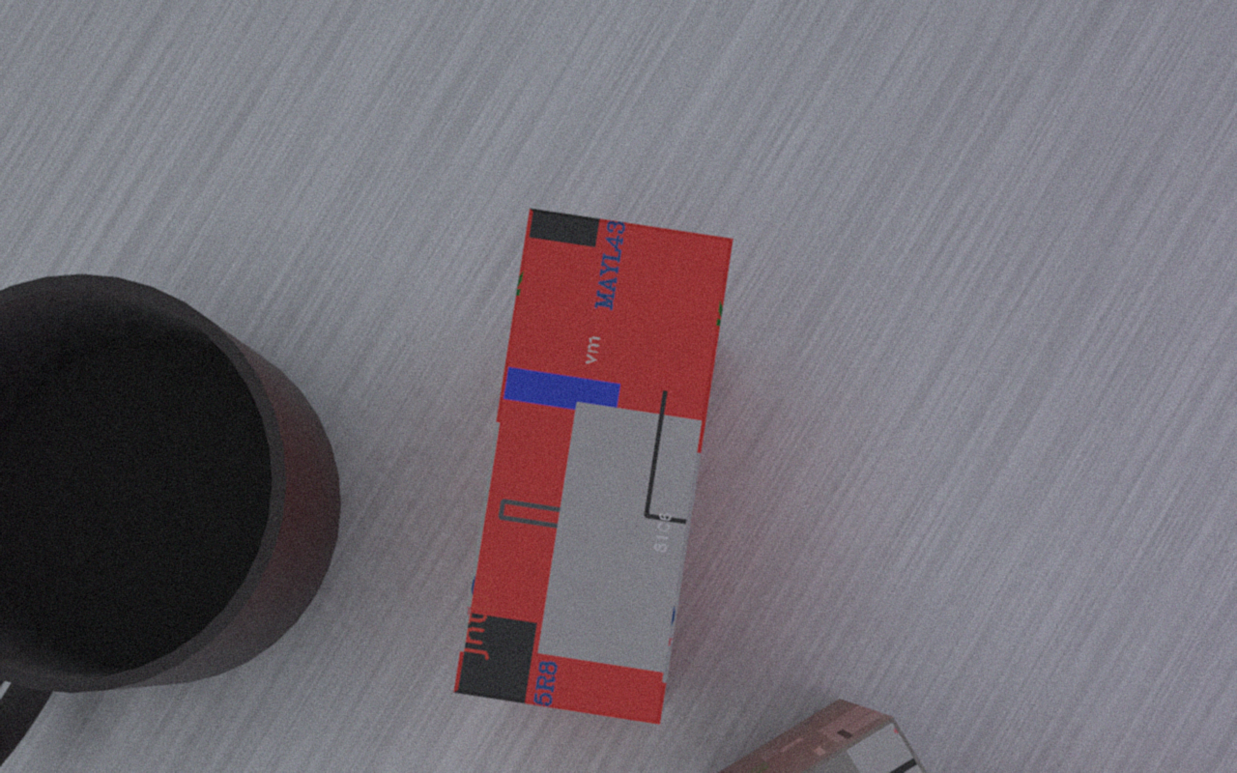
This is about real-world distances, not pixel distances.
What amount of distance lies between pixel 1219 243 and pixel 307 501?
23.8 cm

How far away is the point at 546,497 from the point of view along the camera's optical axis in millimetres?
534

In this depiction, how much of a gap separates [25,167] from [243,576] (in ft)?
0.384

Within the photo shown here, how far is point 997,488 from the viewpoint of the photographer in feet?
2.337

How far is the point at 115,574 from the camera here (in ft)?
2.328

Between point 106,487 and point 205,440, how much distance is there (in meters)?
0.027

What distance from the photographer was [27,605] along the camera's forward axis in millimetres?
709

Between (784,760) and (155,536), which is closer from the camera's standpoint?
(784,760)

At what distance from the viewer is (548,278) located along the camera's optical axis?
53.8 centimetres

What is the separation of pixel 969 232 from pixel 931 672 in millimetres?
110

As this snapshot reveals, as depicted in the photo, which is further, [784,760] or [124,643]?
[124,643]

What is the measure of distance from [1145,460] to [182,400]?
0.239m

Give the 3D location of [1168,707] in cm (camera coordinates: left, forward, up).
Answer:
(-13.5, 70.7, -7.9)

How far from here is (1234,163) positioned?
2.357 ft

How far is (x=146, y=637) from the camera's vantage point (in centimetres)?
70.8

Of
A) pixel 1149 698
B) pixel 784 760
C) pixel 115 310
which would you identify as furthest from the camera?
pixel 1149 698

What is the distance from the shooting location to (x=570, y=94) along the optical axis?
723mm

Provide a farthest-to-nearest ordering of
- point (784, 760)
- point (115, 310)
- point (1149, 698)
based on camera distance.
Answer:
point (1149, 698)
point (115, 310)
point (784, 760)

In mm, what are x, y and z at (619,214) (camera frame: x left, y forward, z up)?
(0, 720, 43)

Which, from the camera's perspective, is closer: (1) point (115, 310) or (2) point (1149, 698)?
(1) point (115, 310)

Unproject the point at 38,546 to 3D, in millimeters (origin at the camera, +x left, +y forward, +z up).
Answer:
(143, 711, -39)

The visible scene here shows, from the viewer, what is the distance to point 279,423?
615mm

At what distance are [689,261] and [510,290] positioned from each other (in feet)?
0.607
